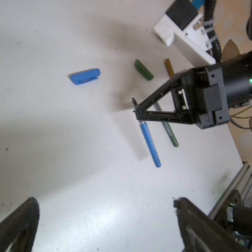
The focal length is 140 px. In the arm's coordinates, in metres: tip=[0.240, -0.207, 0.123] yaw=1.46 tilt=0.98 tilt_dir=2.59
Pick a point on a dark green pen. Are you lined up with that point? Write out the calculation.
Dark green pen: at (169, 135)
Going straight down, the gripper lands at: (60, 196)
Gap right in the image ≈ 0.236 m
Gap up in the image ≈ 0.116 m
Image right, in the arm's axes = (cos(yaw), sin(yaw)) = (cos(1.46), sin(1.46)) = (0.111, 0.994)
Image up, in the arm's axes = (-sin(yaw), cos(yaw)) = (-0.994, 0.111)
Move = gap right × image right + gap up × image up = 0.236 × (0.111, 0.994) + 0.116 × (-0.994, 0.111) = (-0.089, 0.247) m
Target = tip + move = (0.240, -0.207) + (-0.089, 0.247) = (0.151, 0.040) m
Length of the move = √((-0.089)² + 0.247²) = 0.263 m
Lined up (within 0.02 m)? 0.263 ≥ 0.02, so no
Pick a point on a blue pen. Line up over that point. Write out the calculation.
Blue pen: at (149, 141)
Going straight down, the gripper lands at: (60, 196)
Gap right in the image ≈ 0.126 m
Gap up in the image ≈ 0.076 m
Image right, in the arm's axes = (cos(yaw), sin(yaw)) = (cos(1.46), sin(1.46)) = (0.111, 0.994)
Image up, in the arm's axes = (-sin(yaw), cos(yaw)) = (-0.994, 0.111)
Move = gap right × image right + gap up × image up = 0.126 × (0.111, 0.994) + 0.076 × (-0.994, 0.111) = (-0.062, 0.134) m
Target = tip + move = (0.240, -0.207) + (-0.062, 0.134) = (0.178, -0.073) m
Length of the move = √((-0.062)² + 0.134²) = 0.148 m
Lined up already (within 0.02 m)? 0.148 ≥ 0.02, so no
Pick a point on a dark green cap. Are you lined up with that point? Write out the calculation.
Dark green cap: at (144, 70)
Going straight down, the gripper lands at: (60, 196)
Gap right in the image ≈ 0.158 m
Gap up in the image ≈ 0.251 m
Image right, in the arm's axes = (cos(yaw), sin(yaw)) = (cos(1.46), sin(1.46)) = (0.111, 0.994)
Image up, in the arm's axes = (-sin(yaw), cos(yaw)) = (-0.994, 0.111)
Move = gap right × image right + gap up × image up = 0.158 × (0.111, 0.994) + 0.251 × (-0.994, 0.111) = (-0.232, 0.185) m
Target = tip + move = (0.240, -0.207) + (-0.232, 0.185) = (0.008, -0.022) m
Length of the move = √((-0.232)² + 0.185²) = 0.297 m
Lined up (within 0.02 m)? 0.297 ≥ 0.02, so no
